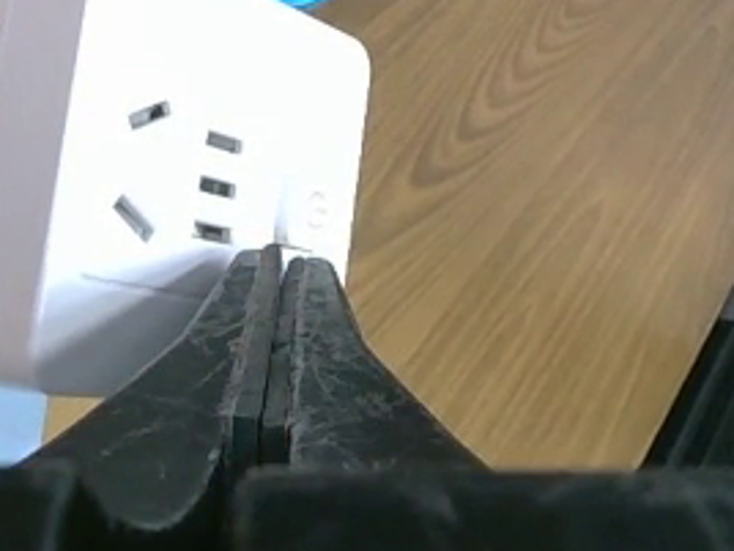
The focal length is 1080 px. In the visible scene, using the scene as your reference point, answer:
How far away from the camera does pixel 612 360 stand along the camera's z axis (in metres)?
0.44

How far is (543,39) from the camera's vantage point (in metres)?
0.39

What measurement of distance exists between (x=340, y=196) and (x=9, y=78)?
0.05m

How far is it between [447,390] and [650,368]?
155mm

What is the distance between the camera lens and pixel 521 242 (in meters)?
0.38

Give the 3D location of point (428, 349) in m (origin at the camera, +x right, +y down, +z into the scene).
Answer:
(0.019, 0.022, 0.339)

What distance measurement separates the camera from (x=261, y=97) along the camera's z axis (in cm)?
15.1

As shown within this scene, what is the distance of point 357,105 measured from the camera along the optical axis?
16.7 cm

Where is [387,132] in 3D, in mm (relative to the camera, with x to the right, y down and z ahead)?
(6, -43, 317)

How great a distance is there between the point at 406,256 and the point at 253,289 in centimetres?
20.3

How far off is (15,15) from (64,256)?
3.3 centimetres

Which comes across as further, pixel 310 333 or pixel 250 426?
pixel 310 333

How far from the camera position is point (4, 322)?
0.412 feet

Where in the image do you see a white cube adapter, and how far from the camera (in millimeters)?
(86, 168), 128 millimeters

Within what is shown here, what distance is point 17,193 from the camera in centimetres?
12.8

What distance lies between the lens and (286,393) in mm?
95

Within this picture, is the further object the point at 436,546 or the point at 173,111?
the point at 173,111

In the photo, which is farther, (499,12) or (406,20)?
(499,12)
